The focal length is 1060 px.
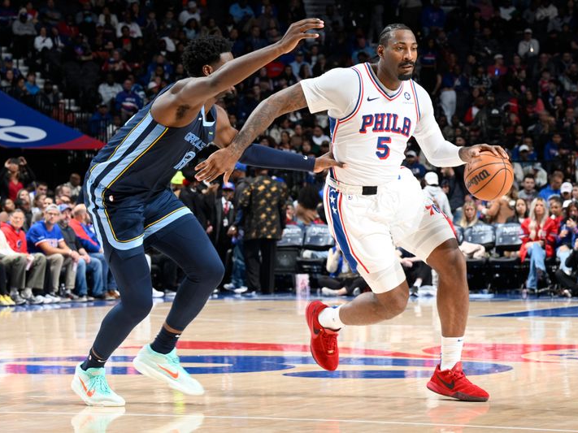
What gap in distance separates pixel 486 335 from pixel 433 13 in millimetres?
16019

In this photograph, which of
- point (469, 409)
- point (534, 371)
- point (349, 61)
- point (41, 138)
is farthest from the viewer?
point (349, 61)

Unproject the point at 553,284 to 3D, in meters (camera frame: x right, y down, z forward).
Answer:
(3.86, 1.00, 15.52)

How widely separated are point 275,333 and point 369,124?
4.14 m

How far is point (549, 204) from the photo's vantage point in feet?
51.5

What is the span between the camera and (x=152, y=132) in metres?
5.76

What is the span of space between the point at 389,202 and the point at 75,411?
211 centimetres

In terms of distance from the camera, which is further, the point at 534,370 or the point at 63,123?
the point at 63,123

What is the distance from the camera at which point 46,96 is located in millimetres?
20147

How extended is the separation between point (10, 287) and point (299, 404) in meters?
9.32

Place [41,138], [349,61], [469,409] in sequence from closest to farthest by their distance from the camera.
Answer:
[469,409] → [41,138] → [349,61]

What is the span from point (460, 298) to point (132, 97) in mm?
15456

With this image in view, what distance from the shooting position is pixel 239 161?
5.85 metres

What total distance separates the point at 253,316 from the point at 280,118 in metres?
9.77

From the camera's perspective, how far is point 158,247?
607 centimetres

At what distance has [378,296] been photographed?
6.17m

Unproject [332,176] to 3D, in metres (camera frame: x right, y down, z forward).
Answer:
(0.26, -0.24, 6.36)

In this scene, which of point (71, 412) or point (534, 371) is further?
point (534, 371)

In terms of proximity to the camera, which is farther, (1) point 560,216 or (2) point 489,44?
(2) point 489,44

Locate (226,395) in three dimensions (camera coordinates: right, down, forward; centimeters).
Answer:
(-35, 101, 600)

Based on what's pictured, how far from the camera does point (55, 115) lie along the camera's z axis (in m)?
20.2

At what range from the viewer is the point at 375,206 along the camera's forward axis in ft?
20.1

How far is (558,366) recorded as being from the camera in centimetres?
715
